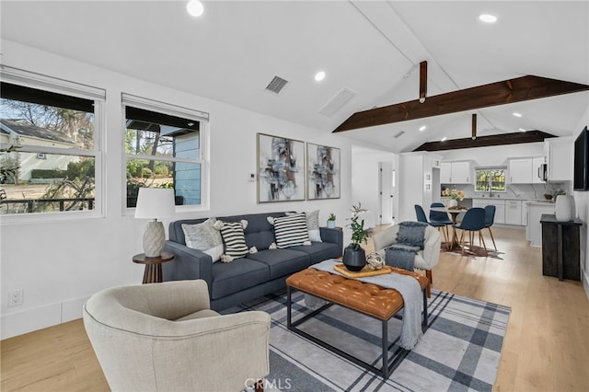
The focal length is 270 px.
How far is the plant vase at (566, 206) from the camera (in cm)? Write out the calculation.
Edge pixels: (564, 194), (564, 221)
Real size: about 37.7 cm
Apparent size = 221 - 194 = 27 px
Distance from the camera = focal length * real size / apparent size = 270 * 37.7 / 27 = 377.0 cm
